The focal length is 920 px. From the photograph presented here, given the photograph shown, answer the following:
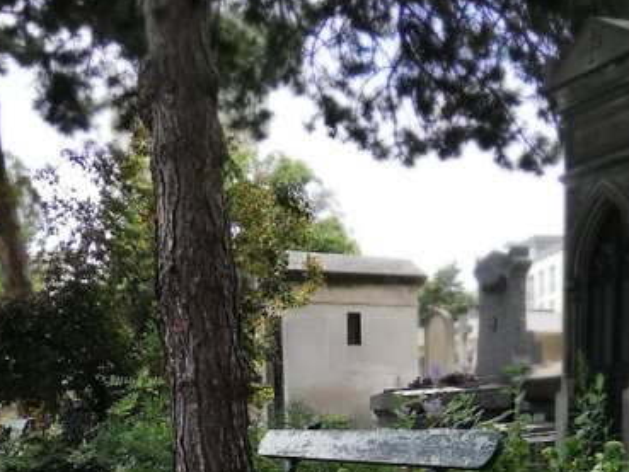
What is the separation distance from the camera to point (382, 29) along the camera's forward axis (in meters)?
11.9

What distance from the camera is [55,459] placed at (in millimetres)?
9354

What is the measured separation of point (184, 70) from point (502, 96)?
625 cm

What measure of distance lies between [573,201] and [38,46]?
8651 millimetres

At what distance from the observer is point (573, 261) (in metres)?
8.08

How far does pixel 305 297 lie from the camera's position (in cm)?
1216

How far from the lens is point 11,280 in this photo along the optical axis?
1368cm

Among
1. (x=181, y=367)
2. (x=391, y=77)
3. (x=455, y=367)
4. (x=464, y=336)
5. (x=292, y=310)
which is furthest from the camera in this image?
(x=464, y=336)

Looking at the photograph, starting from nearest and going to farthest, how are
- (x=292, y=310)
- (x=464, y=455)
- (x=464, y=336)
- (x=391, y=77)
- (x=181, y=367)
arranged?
(x=464, y=455), (x=181, y=367), (x=391, y=77), (x=292, y=310), (x=464, y=336)

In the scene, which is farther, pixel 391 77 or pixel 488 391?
pixel 391 77

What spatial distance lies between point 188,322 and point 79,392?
15.1 feet

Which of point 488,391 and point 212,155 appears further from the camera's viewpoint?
point 488,391

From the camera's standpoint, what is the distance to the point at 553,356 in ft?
125

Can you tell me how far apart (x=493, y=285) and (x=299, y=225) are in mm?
3310

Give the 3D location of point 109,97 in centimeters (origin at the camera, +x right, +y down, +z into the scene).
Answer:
(-294, -199, 1357)

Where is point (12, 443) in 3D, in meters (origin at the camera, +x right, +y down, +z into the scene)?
(-3.34, 2.31, 10.37)

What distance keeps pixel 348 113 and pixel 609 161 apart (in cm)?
577

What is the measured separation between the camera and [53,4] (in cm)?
1184

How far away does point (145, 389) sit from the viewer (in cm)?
1036

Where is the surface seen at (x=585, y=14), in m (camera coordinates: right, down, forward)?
(3.10, -2.53, 10.39)

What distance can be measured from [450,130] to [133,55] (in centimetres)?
439

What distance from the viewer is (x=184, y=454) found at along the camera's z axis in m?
6.66
